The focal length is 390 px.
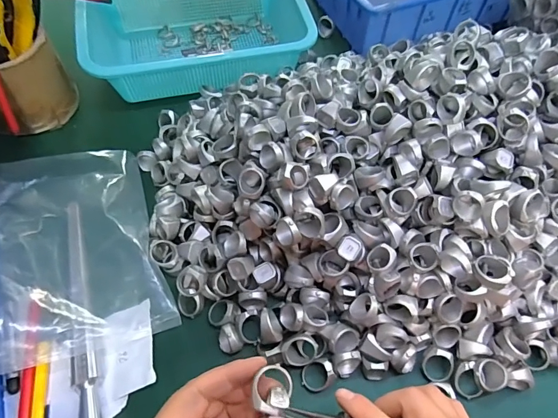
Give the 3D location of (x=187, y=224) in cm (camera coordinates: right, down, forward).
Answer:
(-8.6, 1.5, 38.4)

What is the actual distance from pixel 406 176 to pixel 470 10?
36.3cm

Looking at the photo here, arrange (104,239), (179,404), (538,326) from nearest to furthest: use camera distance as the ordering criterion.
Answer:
(179,404)
(538,326)
(104,239)

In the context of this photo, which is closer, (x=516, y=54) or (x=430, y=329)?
(x=430, y=329)

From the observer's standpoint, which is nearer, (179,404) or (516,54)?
(179,404)

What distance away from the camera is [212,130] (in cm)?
40.9

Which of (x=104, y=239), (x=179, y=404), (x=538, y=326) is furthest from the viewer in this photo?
(x=104, y=239)

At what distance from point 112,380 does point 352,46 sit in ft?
1.619

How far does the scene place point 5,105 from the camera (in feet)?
1.326

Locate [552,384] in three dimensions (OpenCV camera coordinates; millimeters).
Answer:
(237, 151, 324)

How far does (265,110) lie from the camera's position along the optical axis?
1.291 feet

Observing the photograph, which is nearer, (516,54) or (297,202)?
(297,202)

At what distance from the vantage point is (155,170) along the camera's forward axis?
43.1 cm

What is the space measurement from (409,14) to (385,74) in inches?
7.40

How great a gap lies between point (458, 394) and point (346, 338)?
0.340 ft

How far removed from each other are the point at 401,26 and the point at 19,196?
0.481 metres

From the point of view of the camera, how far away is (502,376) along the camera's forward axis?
31.1cm

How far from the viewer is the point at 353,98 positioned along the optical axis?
39.2 cm

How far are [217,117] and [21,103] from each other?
0.205 metres

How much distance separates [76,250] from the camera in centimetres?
38.1

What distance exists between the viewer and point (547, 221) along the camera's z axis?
0.349m

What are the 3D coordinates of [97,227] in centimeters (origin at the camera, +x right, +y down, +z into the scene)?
(-16.8, 1.7, 38.0)

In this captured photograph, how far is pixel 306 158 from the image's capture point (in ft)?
1.154
